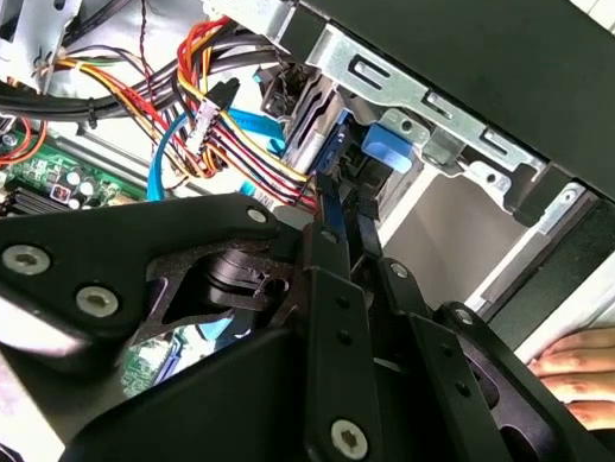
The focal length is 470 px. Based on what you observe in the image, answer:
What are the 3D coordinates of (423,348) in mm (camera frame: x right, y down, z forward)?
(23, 23, 91)

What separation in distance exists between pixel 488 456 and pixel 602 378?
1.241 feet

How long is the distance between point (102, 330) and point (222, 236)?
3.7cm

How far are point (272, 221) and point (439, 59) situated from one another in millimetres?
67

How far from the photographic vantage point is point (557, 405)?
9.7 cm

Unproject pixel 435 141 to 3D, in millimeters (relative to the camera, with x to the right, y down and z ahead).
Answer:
(44, -30, 161)

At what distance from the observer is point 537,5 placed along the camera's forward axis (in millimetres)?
125

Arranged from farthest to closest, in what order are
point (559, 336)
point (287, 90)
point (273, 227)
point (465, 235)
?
point (559, 336) > point (287, 90) > point (465, 235) > point (273, 227)

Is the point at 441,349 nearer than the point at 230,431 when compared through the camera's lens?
No

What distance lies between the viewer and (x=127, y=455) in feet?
0.182

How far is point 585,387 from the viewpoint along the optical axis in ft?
1.221

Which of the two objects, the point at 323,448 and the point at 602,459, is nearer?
the point at 323,448

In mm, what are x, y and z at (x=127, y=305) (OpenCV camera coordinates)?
(-27, 11, 69)

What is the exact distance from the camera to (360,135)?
0.163 m

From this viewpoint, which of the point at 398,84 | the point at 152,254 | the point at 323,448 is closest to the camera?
the point at 323,448

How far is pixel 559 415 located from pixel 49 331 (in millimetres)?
94

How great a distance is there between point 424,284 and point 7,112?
22.2 centimetres

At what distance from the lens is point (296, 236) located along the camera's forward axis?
12.2 centimetres

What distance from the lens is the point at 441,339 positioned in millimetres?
97

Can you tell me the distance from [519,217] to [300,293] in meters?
0.098

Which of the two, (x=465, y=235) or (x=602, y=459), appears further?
(x=465, y=235)

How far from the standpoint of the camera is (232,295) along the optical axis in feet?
0.356

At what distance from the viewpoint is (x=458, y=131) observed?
14.5 centimetres
